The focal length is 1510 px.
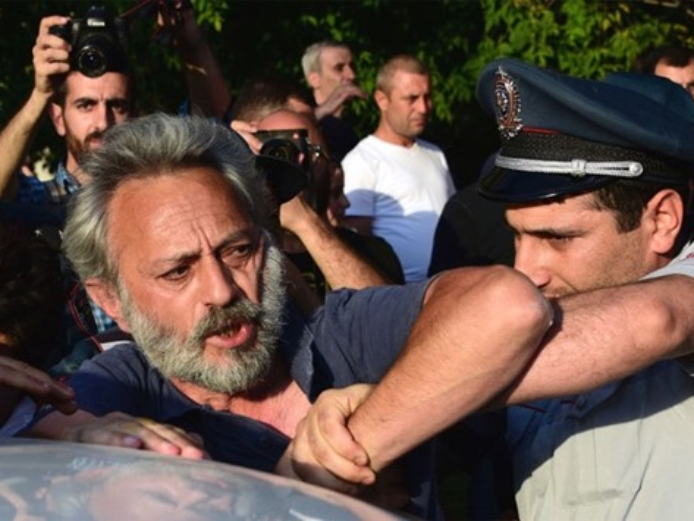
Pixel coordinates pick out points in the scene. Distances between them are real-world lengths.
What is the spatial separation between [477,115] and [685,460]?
11.0 metres

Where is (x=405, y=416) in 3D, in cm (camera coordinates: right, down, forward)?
(9, 25, 240)

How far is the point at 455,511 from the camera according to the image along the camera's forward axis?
284 inches

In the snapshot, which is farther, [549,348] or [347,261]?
[347,261]

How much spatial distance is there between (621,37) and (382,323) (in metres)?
9.67

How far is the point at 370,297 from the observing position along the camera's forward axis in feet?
9.48

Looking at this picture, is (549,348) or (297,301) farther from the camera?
(297,301)

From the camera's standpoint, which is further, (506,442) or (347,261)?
(347,261)

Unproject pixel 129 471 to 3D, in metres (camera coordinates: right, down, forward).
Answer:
(-0.30, 0.29, 2.09)

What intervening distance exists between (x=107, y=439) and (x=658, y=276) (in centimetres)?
93

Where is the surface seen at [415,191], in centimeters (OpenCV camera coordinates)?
(36, -36, 778)

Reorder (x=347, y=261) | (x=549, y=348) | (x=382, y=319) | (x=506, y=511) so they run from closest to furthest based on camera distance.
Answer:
(x=549, y=348)
(x=382, y=319)
(x=506, y=511)
(x=347, y=261)

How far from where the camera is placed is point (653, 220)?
9.59 ft

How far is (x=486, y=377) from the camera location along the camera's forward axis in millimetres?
2309

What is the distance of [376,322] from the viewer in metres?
2.82

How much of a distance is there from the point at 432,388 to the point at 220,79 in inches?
155

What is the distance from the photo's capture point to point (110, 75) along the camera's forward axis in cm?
531

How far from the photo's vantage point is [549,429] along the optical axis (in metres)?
2.87

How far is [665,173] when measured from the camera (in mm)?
2898

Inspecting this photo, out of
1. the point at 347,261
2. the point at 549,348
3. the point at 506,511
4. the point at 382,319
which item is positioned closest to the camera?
the point at 549,348

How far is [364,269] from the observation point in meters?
4.68

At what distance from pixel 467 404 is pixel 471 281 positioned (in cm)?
19

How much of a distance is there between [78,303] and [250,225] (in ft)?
3.21
